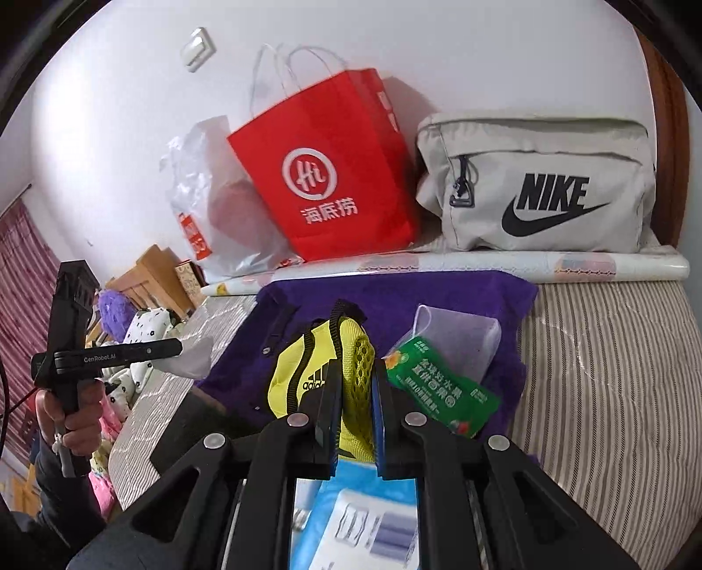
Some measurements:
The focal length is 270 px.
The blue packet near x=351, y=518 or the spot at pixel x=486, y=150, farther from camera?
the spot at pixel x=486, y=150
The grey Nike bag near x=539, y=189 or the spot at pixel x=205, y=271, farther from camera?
the spot at pixel x=205, y=271
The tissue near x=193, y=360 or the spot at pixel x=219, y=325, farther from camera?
the spot at pixel x=219, y=325
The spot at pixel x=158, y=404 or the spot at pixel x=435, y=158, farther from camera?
the spot at pixel x=158, y=404
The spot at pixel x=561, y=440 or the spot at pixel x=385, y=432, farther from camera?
the spot at pixel x=561, y=440
